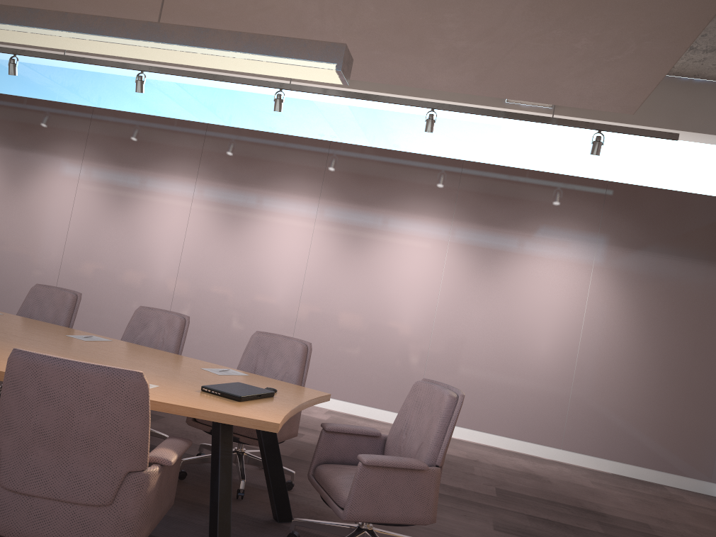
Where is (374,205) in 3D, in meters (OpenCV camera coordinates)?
(0.19, -0.73, 7.19)

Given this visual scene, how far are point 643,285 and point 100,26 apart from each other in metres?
5.67

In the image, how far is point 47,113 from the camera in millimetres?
8007

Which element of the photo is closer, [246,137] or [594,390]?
[594,390]

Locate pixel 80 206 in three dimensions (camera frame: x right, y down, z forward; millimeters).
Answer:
(-3467, -774, 7834)

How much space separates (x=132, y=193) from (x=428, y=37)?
4.85 meters

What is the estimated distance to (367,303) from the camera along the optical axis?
7.12 metres

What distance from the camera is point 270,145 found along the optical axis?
24.5 ft

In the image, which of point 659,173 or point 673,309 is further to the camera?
point 659,173

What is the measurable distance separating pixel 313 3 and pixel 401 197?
337 centimetres

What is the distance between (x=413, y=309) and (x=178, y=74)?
350 cm

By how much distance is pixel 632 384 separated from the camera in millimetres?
6581

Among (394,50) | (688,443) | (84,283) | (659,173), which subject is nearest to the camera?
(394,50)

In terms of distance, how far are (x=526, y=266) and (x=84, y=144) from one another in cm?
559

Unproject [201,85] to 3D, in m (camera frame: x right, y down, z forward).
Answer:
(-2.00, -2.34, 8.03)

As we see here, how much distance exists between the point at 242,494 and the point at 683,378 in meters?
4.91

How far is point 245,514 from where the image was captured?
354 centimetres

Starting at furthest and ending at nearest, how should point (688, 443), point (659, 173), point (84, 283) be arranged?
point (84, 283)
point (659, 173)
point (688, 443)

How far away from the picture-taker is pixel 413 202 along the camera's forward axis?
712 centimetres

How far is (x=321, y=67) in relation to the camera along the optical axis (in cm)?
310

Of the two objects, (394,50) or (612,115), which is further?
(612,115)

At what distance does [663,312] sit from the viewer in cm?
658

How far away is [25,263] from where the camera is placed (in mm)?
7905
